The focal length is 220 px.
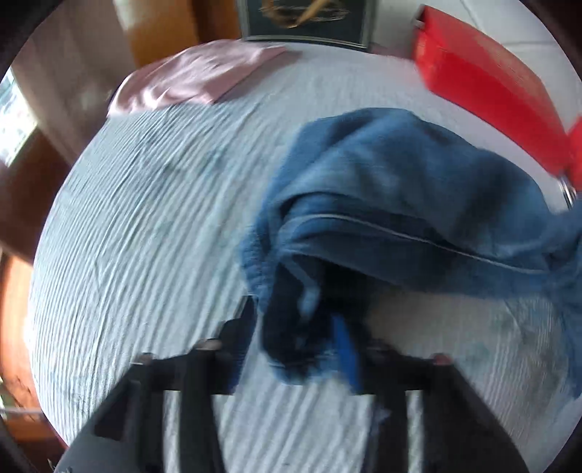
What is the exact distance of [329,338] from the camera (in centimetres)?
11.3

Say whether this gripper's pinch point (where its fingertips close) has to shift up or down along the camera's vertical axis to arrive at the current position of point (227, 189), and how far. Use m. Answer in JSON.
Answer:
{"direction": "up", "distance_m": 0.077}

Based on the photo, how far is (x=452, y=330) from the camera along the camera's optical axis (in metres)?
0.120

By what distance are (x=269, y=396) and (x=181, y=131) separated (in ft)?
0.845

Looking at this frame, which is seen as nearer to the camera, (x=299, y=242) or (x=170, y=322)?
(x=299, y=242)

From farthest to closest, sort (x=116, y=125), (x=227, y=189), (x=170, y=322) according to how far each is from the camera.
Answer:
(x=116, y=125)
(x=227, y=189)
(x=170, y=322)

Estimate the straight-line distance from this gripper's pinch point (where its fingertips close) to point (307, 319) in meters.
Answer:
0.022

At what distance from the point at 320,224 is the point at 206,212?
0.104 meters

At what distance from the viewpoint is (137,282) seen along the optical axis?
0.450 feet

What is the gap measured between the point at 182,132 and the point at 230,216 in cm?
13.4

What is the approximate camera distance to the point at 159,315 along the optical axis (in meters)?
0.128

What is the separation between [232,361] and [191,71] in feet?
1.228

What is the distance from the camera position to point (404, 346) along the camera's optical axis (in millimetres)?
119

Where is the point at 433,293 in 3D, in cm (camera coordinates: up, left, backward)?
(-3.4, -9.7, -12.8)

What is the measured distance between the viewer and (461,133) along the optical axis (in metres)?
0.218

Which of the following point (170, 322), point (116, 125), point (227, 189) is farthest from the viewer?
point (116, 125)

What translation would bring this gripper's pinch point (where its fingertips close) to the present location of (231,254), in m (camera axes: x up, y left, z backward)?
(0.028, 0.039, -0.015)

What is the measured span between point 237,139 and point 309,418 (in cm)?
23.1

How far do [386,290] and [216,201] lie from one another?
5.42 inches

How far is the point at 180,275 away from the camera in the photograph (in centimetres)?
14.0

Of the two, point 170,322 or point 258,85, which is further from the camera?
point 258,85

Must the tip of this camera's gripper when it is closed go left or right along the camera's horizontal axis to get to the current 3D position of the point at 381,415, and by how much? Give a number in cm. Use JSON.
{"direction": "right", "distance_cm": 2.7}

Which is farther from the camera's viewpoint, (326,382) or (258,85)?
(258,85)

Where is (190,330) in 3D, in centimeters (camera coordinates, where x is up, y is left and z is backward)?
(-5.5, 6.3, -12.5)

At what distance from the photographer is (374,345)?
8.0cm

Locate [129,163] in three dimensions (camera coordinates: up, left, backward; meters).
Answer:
(0.089, 0.179, -0.190)

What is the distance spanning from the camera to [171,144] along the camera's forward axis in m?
0.196
